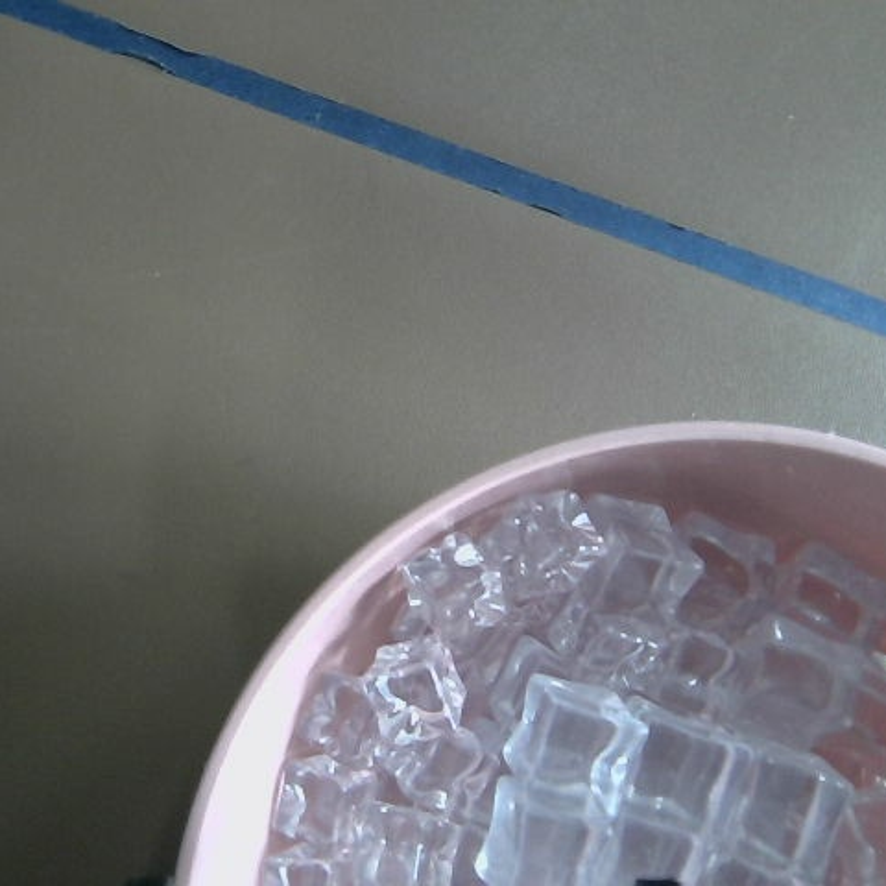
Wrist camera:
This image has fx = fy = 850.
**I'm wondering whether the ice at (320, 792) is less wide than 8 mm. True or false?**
false

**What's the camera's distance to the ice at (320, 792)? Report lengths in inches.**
8.3 in

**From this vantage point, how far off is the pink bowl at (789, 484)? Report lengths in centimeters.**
18.0 cm

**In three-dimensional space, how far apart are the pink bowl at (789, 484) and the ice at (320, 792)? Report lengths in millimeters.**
129 mm

